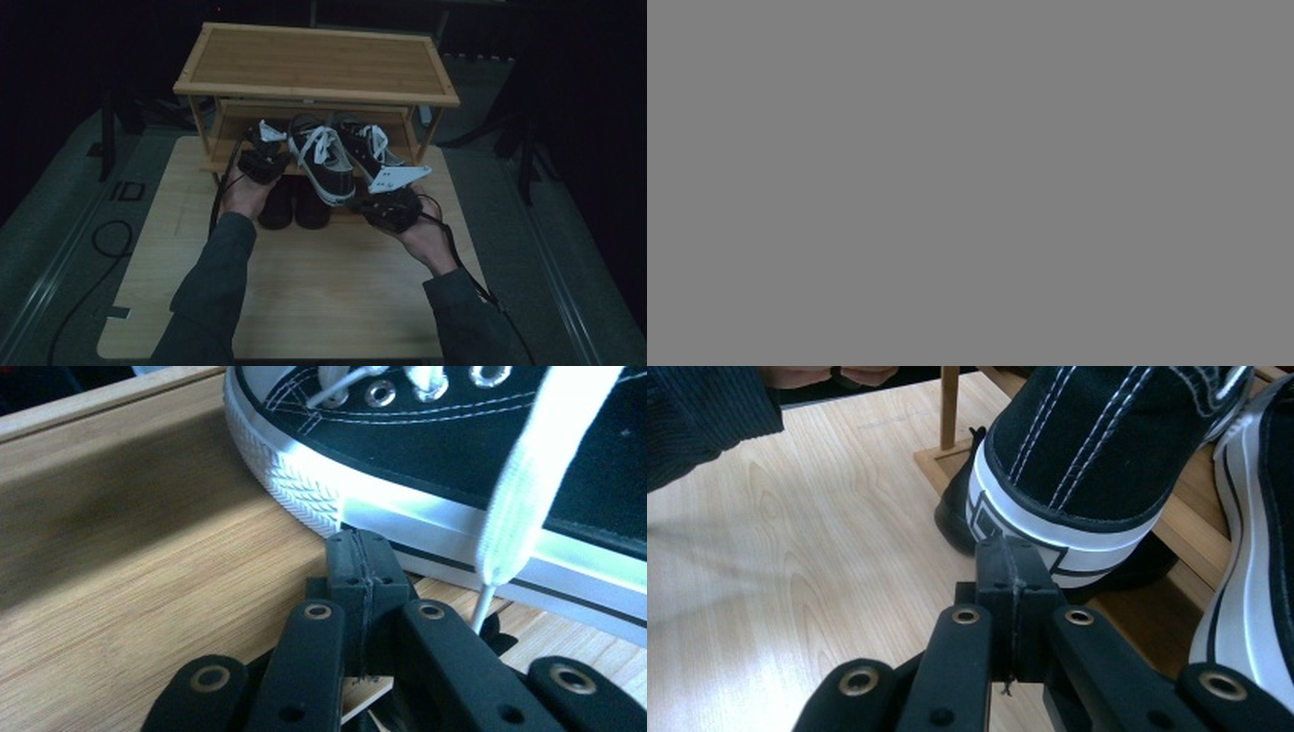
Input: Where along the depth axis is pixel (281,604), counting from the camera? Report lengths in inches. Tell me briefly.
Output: Roughly 4 in from the viewpoint.
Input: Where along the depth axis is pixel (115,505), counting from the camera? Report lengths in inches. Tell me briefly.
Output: Roughly 6 in from the viewpoint.
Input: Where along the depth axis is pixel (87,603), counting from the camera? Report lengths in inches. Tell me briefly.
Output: Roughly 4 in from the viewpoint.
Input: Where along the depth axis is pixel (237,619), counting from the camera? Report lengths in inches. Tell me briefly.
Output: Roughly 4 in from the viewpoint.
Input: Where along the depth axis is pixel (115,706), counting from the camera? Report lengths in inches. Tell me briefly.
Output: Roughly 4 in from the viewpoint.
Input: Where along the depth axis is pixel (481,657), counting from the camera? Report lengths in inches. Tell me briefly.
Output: Roughly 2 in from the viewpoint.
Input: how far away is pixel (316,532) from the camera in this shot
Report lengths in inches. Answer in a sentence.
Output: The depth is 5 in.
